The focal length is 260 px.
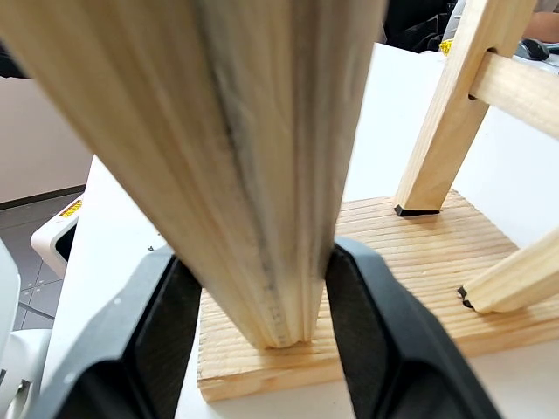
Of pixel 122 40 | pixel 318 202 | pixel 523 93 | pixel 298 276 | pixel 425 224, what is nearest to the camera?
pixel 122 40

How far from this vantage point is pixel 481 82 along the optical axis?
0.15m

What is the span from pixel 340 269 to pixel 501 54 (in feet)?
0.56

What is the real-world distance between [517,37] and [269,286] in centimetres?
19.1

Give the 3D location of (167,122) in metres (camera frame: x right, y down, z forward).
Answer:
(-0.018, -0.018, 0.046)

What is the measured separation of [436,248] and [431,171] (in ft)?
0.19

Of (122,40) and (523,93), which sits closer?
(122,40)

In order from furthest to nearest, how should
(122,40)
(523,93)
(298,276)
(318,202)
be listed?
(523,93) → (298,276) → (318,202) → (122,40)

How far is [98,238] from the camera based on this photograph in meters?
0.27

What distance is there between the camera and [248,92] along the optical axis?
43mm

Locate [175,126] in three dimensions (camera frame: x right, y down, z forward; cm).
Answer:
(-1.7, -1.7, 4.6)

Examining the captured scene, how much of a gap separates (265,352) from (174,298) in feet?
0.32

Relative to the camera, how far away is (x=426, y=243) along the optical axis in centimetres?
20.3

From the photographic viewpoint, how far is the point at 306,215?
0.209ft

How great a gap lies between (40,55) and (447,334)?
0.288 feet

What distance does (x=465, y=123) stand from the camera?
17.8 cm

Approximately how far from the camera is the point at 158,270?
7.0 cm

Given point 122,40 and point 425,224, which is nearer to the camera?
point 122,40

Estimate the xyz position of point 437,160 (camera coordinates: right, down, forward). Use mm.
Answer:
(120, -48, 194)

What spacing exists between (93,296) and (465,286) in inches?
10.73

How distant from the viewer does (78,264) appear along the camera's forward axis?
9.51 inches

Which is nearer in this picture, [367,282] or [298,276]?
[367,282]

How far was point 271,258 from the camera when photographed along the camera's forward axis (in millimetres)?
75
